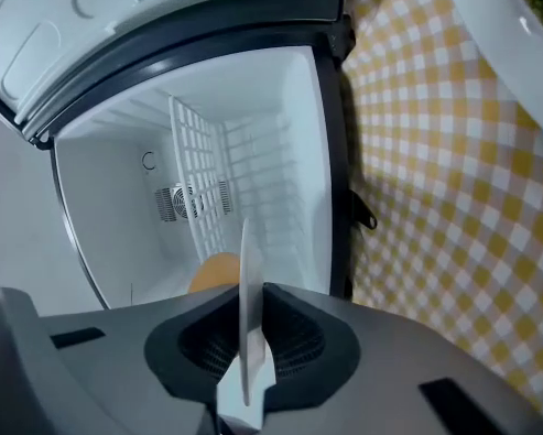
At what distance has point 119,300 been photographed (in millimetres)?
256

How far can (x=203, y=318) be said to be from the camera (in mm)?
65

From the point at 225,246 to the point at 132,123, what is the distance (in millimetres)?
301

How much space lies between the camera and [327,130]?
0.159 m

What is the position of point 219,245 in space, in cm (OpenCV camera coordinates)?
(-10.1, 5.5, 31.7)

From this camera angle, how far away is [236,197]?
15.14 inches

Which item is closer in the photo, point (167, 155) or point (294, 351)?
point (294, 351)

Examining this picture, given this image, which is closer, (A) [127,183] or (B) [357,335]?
(B) [357,335]

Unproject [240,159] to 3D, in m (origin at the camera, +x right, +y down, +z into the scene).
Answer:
(-0.068, -0.131, 0.355)

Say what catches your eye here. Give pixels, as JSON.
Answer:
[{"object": "orange", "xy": [212, 271]}]

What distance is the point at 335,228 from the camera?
0.196 m

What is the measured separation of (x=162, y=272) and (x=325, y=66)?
0.529 meters

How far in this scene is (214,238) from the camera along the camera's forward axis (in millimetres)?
293

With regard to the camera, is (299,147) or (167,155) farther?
(167,155)

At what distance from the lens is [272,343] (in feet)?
0.318

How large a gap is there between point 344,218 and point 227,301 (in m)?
0.160

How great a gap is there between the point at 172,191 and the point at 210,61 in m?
0.321

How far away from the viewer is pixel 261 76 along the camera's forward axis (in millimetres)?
167
